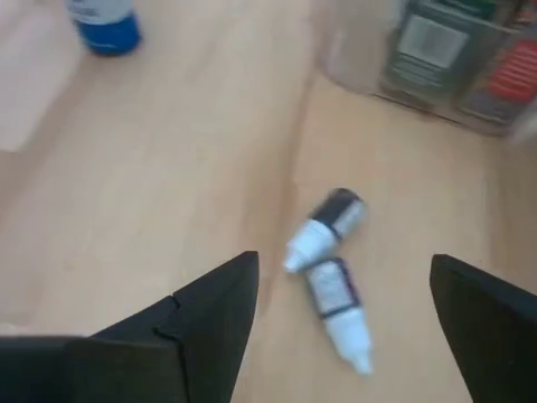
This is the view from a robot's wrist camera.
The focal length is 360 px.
Please estimate how far the blue-capped bottle lies ahead of the gripper tips along its pointing axis. Use inches. Just the number.
Answer:
5.0
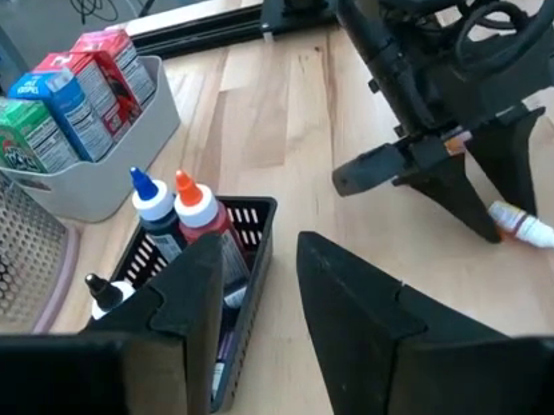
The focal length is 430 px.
Please estimate how far the basket at 140,266 lies ahead of the gripper tips along its pointing axis. Use inches. Just the number.
Answer:
8.2
